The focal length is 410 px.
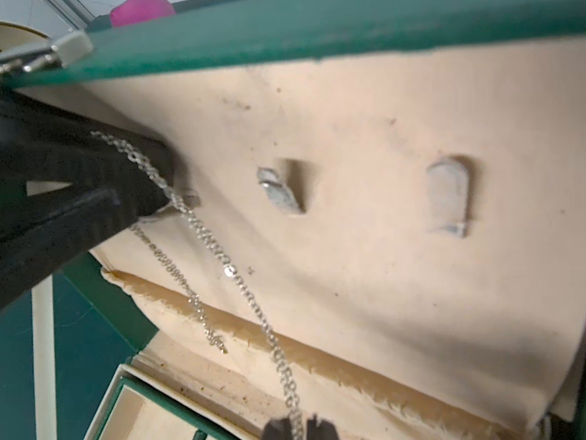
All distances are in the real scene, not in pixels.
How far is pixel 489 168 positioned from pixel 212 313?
14.3 centimetres

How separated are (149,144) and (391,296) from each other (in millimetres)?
80

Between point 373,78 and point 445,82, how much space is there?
12 millimetres

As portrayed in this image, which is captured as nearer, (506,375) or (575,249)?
(575,249)

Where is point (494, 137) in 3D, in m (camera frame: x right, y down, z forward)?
(0.034, -0.013, 0.070)

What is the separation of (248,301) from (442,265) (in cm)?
8.7

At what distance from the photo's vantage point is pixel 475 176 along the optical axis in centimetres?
7.7

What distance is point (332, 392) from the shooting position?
0.157 meters

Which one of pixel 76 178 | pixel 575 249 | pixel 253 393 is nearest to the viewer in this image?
pixel 575 249

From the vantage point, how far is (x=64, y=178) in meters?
0.095

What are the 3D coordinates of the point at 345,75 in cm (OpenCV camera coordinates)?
(1.0, -2.5, 7.5)

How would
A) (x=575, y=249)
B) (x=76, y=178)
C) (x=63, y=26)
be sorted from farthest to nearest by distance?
(x=63, y=26)
(x=76, y=178)
(x=575, y=249)

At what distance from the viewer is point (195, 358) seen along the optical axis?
23.1 cm

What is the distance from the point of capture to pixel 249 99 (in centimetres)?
9.3

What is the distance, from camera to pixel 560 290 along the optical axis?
0.084m

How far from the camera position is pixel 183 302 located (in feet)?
0.645

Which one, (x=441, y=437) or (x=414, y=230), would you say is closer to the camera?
(x=414, y=230)

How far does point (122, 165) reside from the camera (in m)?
0.107

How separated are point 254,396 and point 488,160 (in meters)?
0.170

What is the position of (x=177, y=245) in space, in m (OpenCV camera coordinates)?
(-0.046, 0.009, 0.163)

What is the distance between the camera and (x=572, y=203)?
7.1cm

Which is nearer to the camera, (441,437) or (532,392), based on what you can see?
(532,392)

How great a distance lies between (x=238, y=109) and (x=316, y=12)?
0.035m
